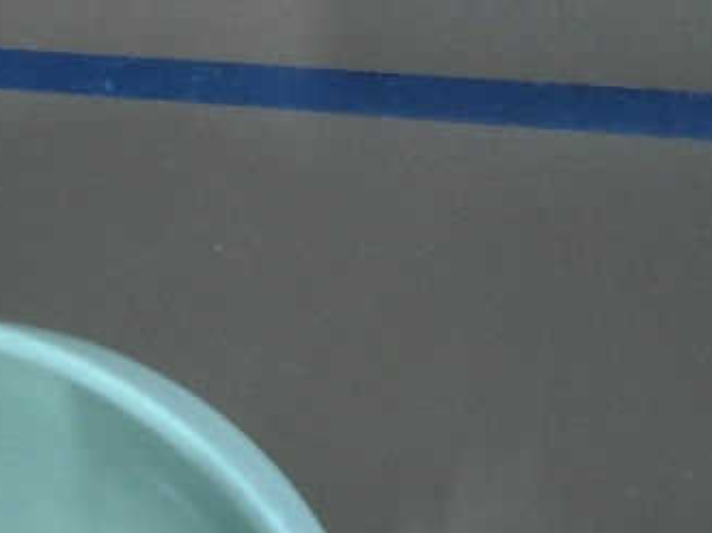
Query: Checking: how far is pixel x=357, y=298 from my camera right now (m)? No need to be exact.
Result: 0.22 meters
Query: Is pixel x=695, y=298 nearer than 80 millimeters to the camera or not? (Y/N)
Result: N
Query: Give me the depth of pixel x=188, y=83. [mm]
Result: 226 millimeters
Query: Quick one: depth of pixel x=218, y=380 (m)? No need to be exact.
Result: 0.22 meters
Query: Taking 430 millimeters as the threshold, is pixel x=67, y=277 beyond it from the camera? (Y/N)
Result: N
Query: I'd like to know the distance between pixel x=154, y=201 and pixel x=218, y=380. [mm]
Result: 44 millimeters
